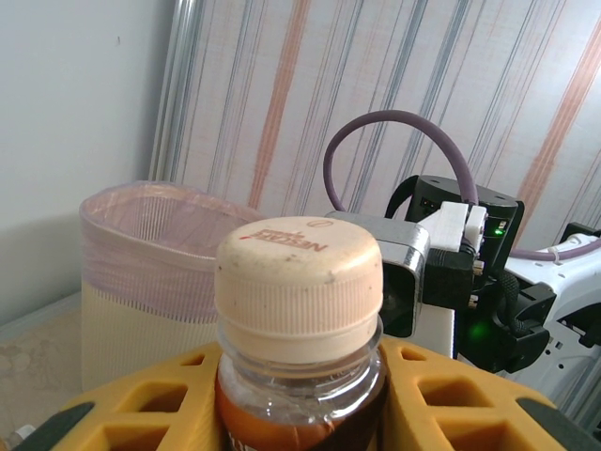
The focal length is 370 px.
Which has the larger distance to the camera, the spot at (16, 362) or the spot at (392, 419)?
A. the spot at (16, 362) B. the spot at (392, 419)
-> A
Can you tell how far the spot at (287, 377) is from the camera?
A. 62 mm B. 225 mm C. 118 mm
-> A
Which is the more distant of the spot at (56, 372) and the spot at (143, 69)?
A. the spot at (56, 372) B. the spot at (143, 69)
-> B
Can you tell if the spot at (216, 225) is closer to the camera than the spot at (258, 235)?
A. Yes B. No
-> B
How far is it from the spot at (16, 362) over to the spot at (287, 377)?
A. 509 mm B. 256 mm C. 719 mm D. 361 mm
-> C
